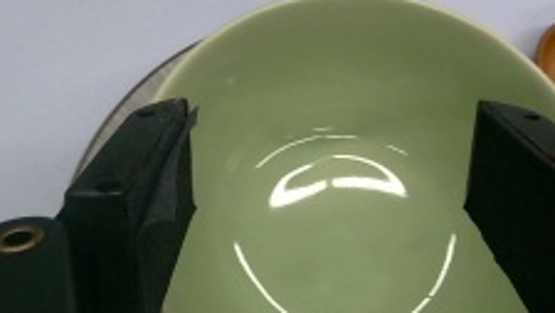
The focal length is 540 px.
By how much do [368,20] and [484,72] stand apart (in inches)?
1.53

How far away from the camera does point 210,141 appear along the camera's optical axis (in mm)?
173

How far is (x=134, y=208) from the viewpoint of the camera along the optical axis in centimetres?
7.3

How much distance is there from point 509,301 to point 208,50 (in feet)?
0.376

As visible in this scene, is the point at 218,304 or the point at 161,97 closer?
the point at 161,97

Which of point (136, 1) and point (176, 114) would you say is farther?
point (136, 1)

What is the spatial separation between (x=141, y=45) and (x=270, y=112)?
0.292 ft

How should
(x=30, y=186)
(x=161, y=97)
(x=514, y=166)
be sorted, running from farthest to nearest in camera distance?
(x=30, y=186), (x=161, y=97), (x=514, y=166)

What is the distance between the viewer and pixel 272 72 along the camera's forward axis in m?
0.176

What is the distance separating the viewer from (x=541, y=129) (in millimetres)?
88

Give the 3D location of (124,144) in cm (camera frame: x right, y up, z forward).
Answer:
(-2.4, 0.2, 8.5)

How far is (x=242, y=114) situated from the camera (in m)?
0.179

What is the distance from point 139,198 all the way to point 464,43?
121mm

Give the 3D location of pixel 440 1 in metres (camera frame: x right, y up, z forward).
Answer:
(0.079, 0.075, 0.254)

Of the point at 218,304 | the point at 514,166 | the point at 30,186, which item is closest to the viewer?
the point at 514,166

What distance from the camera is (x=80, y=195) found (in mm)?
70

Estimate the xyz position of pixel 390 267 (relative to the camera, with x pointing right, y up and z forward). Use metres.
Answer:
(0.039, -0.038, 0.189)

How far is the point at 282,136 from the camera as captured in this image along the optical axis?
0.635 ft

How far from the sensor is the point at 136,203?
7.4 centimetres

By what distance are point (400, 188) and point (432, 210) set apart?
1.4cm

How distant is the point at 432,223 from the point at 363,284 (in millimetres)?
33

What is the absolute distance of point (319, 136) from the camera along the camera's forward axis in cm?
19.9

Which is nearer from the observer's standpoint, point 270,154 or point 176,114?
point 176,114
